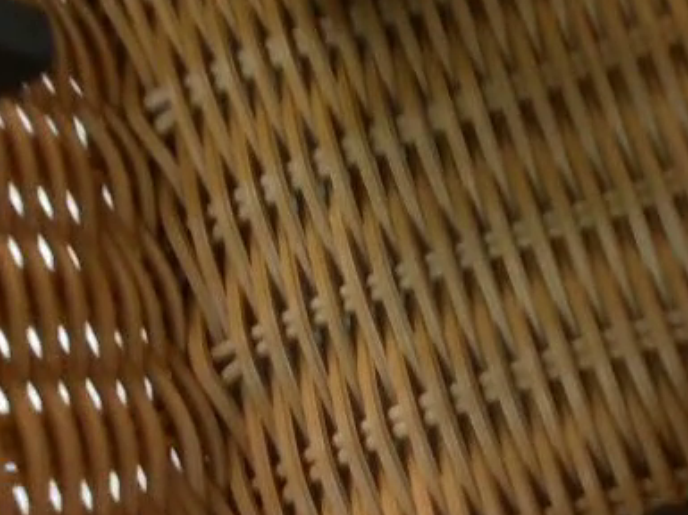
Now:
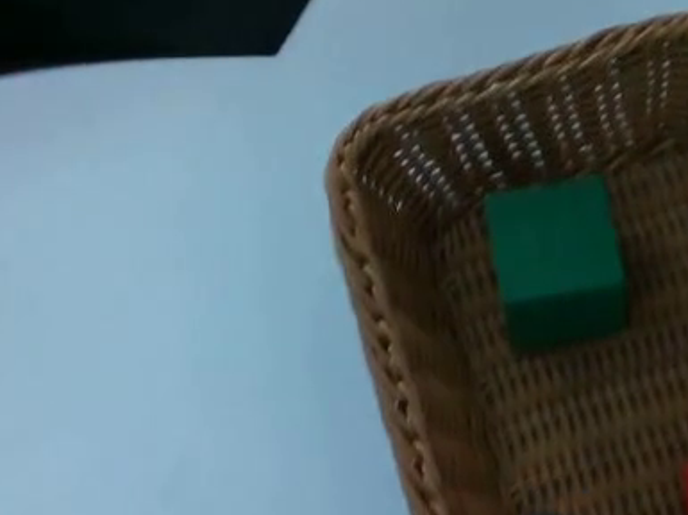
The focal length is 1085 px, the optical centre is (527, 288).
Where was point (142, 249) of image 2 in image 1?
out of view
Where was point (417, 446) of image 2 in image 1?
out of view
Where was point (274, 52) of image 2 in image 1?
out of view
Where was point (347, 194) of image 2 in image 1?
out of view
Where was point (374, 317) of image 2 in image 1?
out of view
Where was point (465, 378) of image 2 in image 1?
[109, 91]
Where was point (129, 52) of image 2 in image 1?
moved
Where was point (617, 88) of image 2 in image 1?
out of view
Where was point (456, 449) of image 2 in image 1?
[28, 271]
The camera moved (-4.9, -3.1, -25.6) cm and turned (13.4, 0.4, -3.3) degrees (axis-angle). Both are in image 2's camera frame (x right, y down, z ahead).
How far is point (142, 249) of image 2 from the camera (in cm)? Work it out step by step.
Same point in image 1: out of view, so can't triangulate
Depth by eye ≈ 50.7 cm
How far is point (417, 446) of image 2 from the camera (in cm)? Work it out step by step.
Same point in image 1: out of view, so can't triangulate
Depth by eye ≈ 39.3 cm
